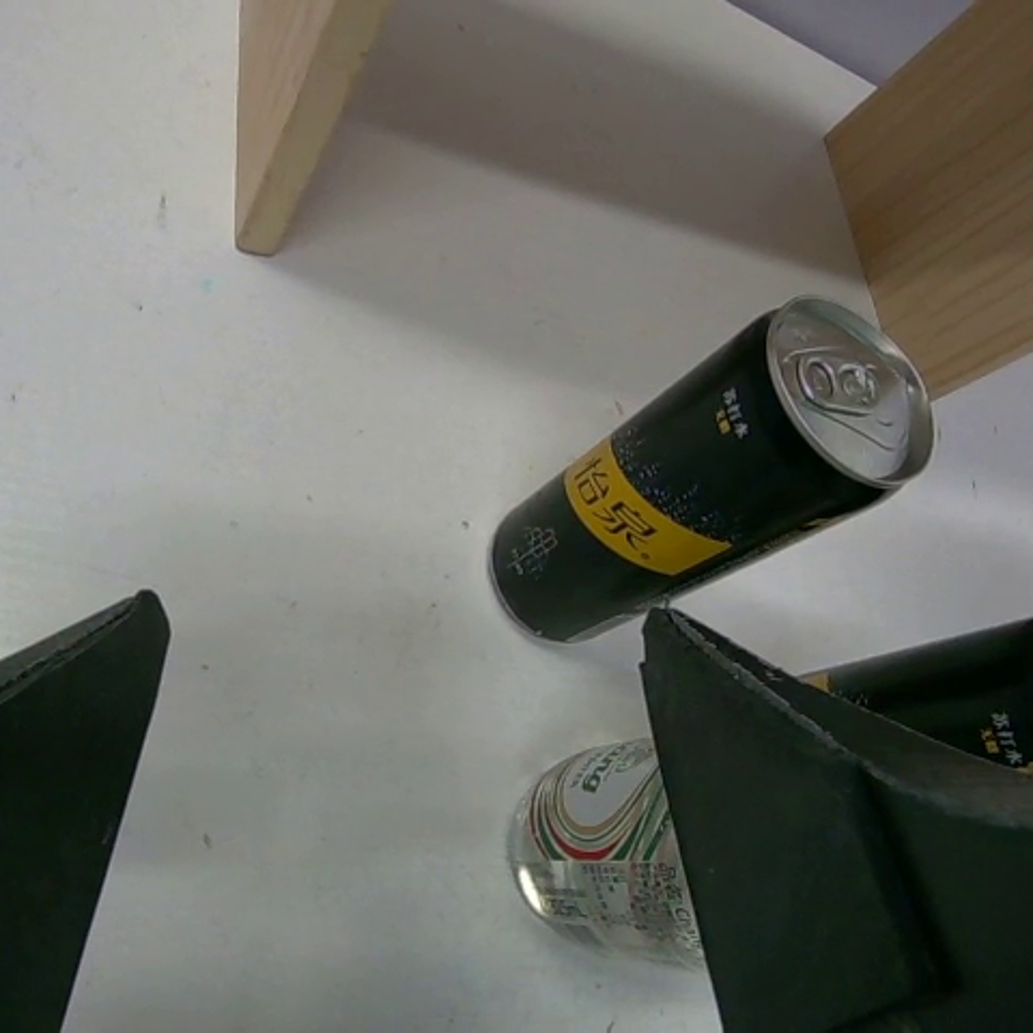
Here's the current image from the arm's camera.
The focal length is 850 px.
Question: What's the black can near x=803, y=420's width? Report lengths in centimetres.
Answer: 5.1 centimetres.

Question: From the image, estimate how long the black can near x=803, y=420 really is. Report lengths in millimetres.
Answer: 149 millimetres.

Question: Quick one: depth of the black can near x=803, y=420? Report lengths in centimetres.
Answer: 19.6 centimetres.

